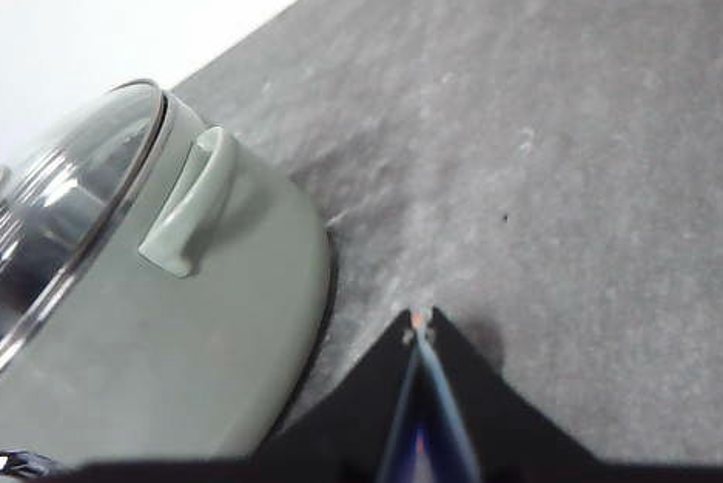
Operator: Along the approach direction, how far must the gripper still advance to reach the lid (centimetres)?
Robot: Roughly 22.8 centimeters
Operator: Where is the lid left-right relative to the gripper fingers, and how far (centimetres)?
Robot: 22.4 centimeters to the left
